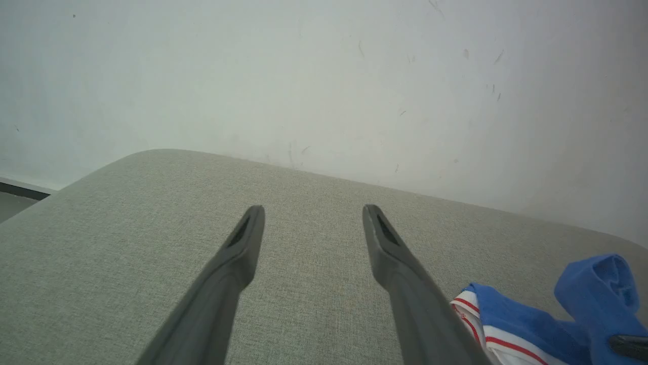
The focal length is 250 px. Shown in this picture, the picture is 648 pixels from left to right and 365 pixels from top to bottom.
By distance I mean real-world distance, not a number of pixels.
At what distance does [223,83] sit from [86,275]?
0.476 meters

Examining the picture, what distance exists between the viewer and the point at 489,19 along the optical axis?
1.437 ft

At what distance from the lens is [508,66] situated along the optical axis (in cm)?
47.0

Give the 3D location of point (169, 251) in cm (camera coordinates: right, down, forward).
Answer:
(-16.1, 6.1, 25.6)

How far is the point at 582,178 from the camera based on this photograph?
1.828ft

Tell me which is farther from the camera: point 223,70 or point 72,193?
point 223,70

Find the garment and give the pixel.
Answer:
(592, 294)

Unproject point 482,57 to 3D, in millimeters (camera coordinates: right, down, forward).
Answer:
(309, -265, 470)

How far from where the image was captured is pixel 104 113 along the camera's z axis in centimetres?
64.4

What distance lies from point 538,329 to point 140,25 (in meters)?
0.841

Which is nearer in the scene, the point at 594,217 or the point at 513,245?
the point at 513,245

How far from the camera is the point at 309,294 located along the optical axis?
0.234 meters

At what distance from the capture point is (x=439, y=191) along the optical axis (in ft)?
2.051

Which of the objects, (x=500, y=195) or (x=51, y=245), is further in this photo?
(x=500, y=195)

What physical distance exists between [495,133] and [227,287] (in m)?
0.639

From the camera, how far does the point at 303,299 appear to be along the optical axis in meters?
0.228

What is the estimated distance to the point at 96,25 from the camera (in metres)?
0.532

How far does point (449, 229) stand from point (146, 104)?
0.740 meters
